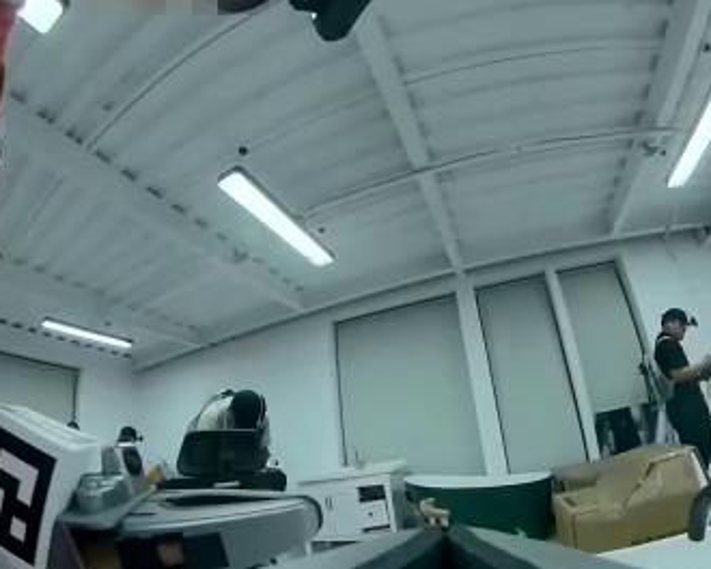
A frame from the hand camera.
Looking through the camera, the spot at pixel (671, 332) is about 74 inches away.
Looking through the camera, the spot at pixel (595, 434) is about 89 inches away.
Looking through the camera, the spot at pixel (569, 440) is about 94 inches away.
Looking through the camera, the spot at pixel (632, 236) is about 107 inches away.
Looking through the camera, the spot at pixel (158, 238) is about 119 inches away.
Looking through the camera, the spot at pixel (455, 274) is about 143 inches away.
